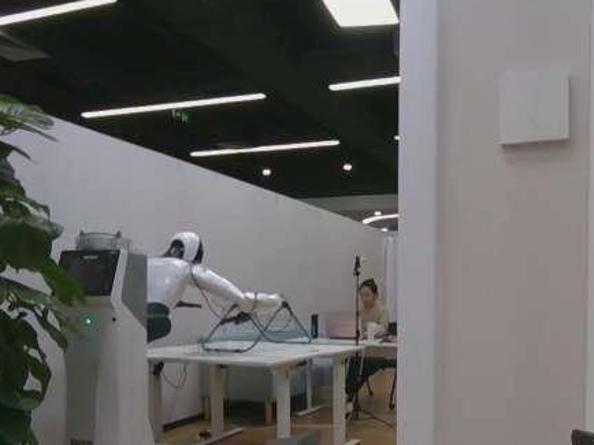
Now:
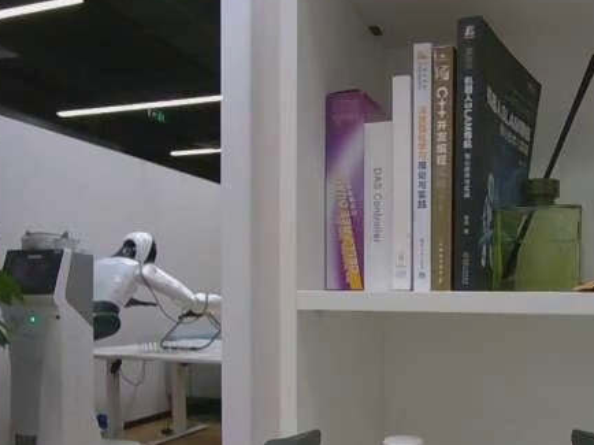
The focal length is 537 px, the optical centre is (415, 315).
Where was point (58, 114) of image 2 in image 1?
[82, 115]
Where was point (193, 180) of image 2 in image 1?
[226, 179]
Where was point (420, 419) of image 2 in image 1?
out of view
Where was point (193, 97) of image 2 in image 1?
[218, 97]
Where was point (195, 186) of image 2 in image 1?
[228, 186]
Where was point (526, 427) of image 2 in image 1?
out of view
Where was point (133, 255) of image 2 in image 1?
[181, 255]
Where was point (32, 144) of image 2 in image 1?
[72, 143]
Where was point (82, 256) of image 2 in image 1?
[136, 257]
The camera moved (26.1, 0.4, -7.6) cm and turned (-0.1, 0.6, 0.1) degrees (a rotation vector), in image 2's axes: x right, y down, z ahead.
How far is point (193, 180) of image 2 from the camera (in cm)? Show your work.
Match in image 1: (226, 179)
Lens distortion: small
Without the rotation = (226, 179) rotated by (0.1, -0.6, -0.1) degrees = (219, 178)
Parallax in x = 219 - 193 = 26 px
Pixels from centre = 219 - 415 = -196 px
Depth = (focal length × move right - pixels from centre × move ahead) / parallax = (537 × 26.1 - (-196) × (-7.6)) / 26 = (14015.7 - 1489.6) / 26 = 12526.1 / 26 = 481.8 cm
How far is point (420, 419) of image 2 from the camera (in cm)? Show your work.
Match in image 1: out of view, so can't triangulate
Estimated depth ≈ 71.8 cm
